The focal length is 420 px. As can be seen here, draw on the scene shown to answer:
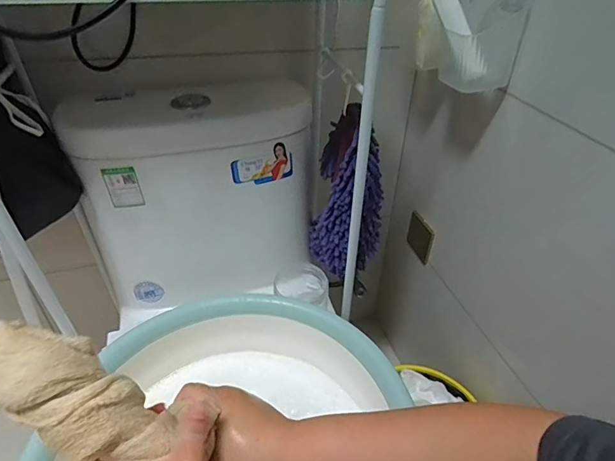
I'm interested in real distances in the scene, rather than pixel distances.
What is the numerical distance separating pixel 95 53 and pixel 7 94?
17.5cm

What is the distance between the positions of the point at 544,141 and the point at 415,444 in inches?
18.57

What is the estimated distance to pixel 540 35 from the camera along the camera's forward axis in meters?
0.532

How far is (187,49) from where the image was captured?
90.3 centimetres

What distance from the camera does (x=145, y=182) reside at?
677 millimetres

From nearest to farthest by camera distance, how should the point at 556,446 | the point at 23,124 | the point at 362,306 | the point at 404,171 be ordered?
the point at 556,446 < the point at 23,124 < the point at 404,171 < the point at 362,306

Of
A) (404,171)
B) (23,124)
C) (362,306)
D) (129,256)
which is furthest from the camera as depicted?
(362,306)

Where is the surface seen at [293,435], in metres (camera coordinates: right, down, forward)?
(-0.011, 0.173, 0.358)

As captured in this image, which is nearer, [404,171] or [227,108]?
[227,108]

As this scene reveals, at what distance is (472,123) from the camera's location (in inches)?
28.34

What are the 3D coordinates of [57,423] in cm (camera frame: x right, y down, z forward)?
(-17.1, 13.2, 29.9)

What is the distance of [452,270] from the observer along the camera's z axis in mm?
860

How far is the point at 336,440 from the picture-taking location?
0.343 metres

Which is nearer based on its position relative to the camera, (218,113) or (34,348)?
(34,348)

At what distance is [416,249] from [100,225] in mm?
647

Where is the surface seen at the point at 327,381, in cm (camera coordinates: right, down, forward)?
(2.7, 19.8, 55.2)

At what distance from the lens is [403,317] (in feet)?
3.668

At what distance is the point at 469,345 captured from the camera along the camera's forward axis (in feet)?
2.802

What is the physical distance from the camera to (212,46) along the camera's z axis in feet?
2.878

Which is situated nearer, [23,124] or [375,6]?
[375,6]

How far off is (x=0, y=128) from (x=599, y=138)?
0.725 metres

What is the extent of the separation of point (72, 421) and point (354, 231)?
1.559 ft

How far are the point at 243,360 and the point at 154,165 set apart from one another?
324 millimetres
